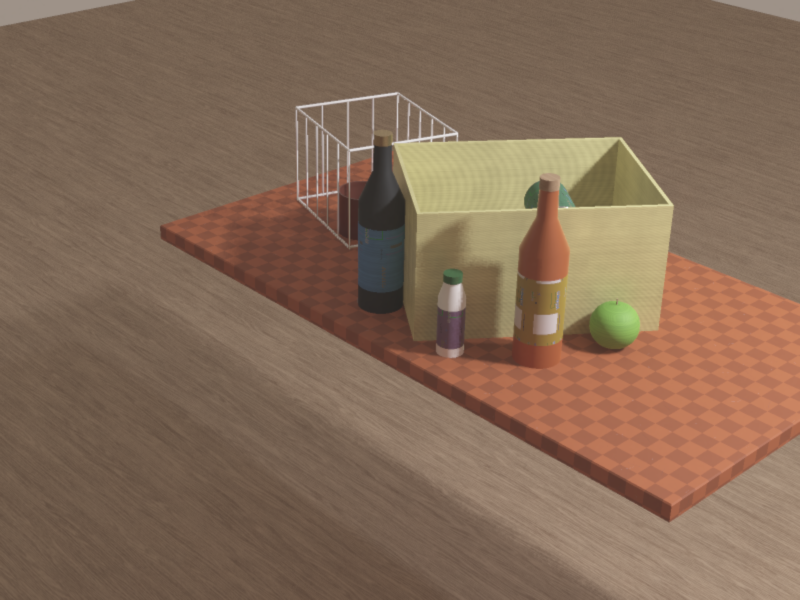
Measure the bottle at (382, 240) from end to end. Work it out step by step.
Actual size ≈ 30.7 cm
Opposite edges: (382, 130), (382, 313)
Size in the image = 313 − 130 = 183 px
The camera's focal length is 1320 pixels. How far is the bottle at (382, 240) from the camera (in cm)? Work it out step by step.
Distance = focal length × actual size / size in the image = 1320 × 30.7 / 183 = 221.4 cm
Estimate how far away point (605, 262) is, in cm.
207.5
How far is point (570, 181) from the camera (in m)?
2.328
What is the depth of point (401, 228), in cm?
212.4
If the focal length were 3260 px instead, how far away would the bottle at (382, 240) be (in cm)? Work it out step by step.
Distance = focal length × actual size / size in the image = 3260 × 30.7 / 183 = 546.9 cm
